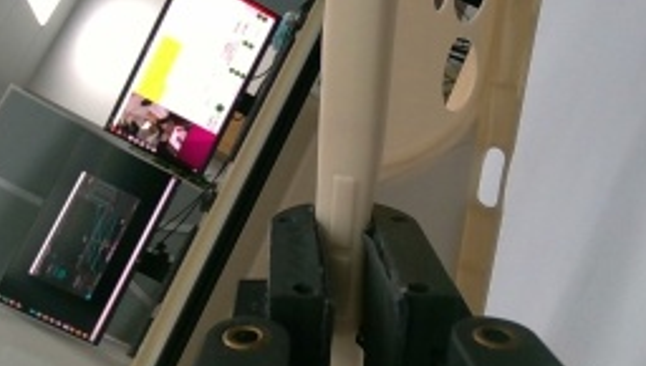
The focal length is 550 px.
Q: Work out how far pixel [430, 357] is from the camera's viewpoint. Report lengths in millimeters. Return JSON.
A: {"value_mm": 79}
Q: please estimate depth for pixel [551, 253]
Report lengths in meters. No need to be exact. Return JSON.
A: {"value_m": 0.28}
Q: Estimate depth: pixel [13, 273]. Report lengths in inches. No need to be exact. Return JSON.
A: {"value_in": 65}
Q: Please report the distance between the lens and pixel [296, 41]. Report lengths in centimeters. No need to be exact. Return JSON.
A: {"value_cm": 162}
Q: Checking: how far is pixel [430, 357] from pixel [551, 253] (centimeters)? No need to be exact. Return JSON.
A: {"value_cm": 23}
